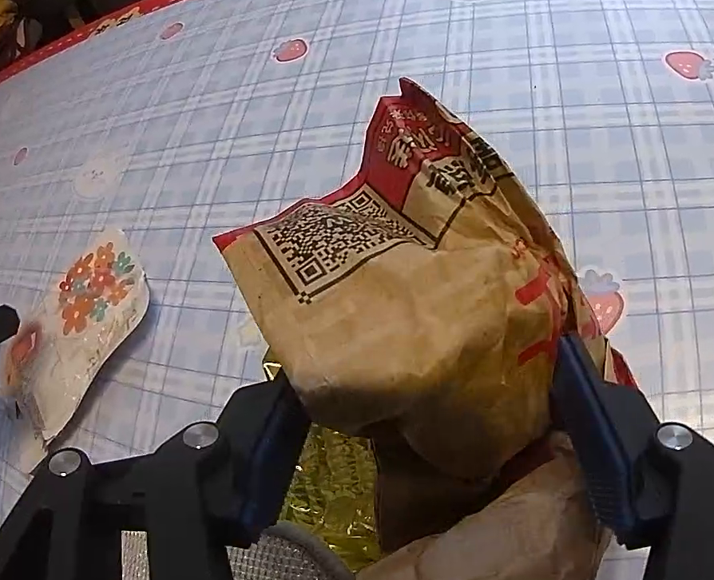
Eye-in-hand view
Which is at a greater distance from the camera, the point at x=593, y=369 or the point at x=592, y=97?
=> The point at x=592, y=97 is deeper.
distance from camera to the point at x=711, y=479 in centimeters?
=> Maybe 5.8cm.
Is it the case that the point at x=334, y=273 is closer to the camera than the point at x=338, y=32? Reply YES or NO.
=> YES
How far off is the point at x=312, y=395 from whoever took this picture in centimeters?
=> 9.3cm from the camera.
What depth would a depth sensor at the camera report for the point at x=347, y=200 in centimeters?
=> 12.8cm, roughly.
